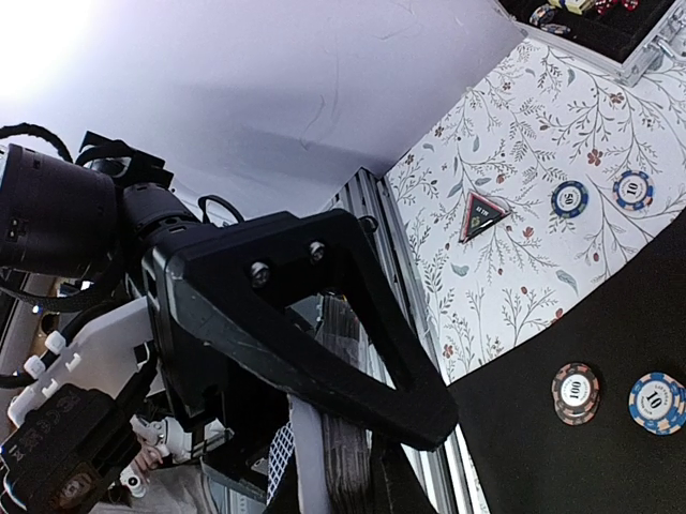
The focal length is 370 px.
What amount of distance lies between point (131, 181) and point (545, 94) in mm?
429

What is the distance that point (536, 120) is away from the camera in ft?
1.188

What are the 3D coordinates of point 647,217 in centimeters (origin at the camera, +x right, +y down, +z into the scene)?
(25.6, -3.2, 23.4)

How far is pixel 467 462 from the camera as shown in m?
0.295

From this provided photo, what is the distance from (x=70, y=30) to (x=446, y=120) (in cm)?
58.4

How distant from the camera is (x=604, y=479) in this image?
19.2 centimetres

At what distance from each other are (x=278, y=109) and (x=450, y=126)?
0.872ft

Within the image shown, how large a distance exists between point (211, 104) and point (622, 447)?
0.649 metres

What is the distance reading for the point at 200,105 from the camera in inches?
20.12

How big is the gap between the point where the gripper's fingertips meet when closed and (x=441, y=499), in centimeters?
30.1

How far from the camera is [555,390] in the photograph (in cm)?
25.2

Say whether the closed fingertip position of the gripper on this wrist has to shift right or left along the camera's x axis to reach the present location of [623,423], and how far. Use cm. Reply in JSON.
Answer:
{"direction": "right", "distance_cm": 20.8}

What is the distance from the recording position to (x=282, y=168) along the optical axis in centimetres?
62.7

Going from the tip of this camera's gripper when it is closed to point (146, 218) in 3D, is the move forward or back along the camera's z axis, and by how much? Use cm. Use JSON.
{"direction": "forward", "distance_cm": 5.8}

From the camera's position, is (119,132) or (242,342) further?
(119,132)

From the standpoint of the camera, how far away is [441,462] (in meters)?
0.322

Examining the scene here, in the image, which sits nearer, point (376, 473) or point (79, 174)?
point (376, 473)

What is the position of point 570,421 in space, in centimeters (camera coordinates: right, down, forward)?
(18.1, 13.3, 23.4)

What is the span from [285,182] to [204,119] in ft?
0.624

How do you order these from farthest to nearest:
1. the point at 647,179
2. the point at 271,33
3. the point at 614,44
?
the point at 271,33 > the point at 614,44 > the point at 647,179

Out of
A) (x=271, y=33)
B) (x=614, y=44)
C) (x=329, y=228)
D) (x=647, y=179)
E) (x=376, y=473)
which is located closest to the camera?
(x=376, y=473)

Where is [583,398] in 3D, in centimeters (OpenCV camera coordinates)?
(18.6, 11.2, 22.9)

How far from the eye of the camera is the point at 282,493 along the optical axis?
0.199 feet

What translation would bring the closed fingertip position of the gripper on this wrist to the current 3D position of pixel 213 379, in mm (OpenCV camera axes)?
(-51, -5, 33)

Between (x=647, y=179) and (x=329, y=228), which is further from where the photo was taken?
(x=647, y=179)

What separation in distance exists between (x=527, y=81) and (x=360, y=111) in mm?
267

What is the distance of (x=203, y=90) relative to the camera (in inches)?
19.41
